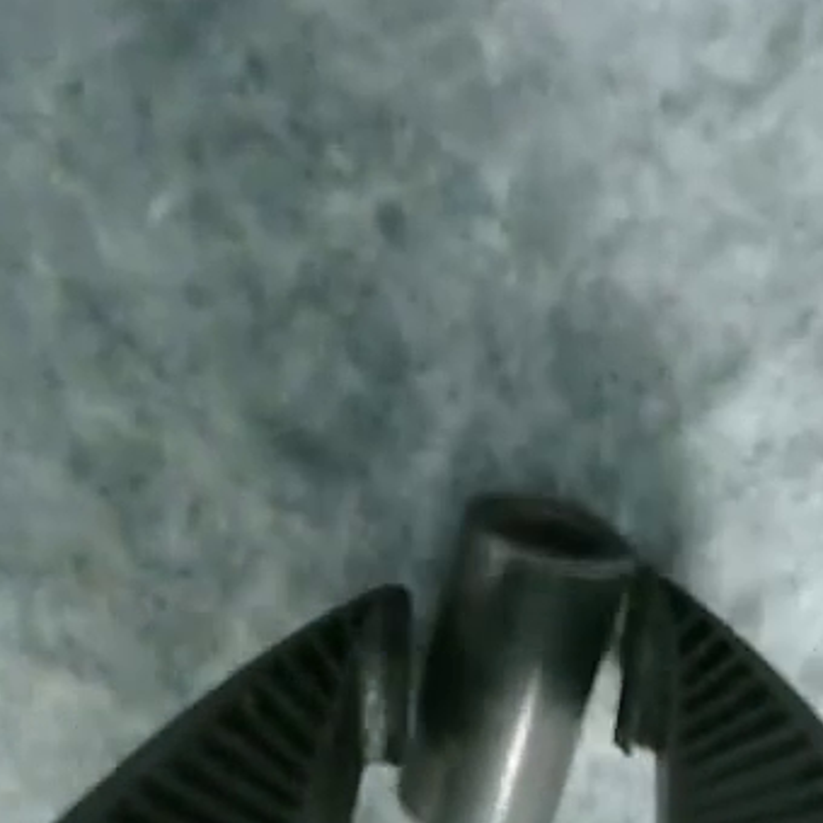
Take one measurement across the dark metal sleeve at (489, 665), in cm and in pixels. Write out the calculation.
Real size ≈ 1.8 cm
Edge pixels: (428, 646), (590, 696)
Size in pixels = √((590 − 428)² + (696 − 646)²) = 170 px
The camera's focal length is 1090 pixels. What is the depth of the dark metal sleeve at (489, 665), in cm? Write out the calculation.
Distance = focal length × real size / size in pixels = 1090 × 1.8 / 170 = 11.5 cm
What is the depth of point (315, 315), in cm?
11.2
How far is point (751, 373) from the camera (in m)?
0.11
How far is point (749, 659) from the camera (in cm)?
10.5
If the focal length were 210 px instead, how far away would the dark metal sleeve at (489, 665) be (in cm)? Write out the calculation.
Distance = focal length × real size / size in pixels = 210 × 1.8 / 170 = 2.2 cm
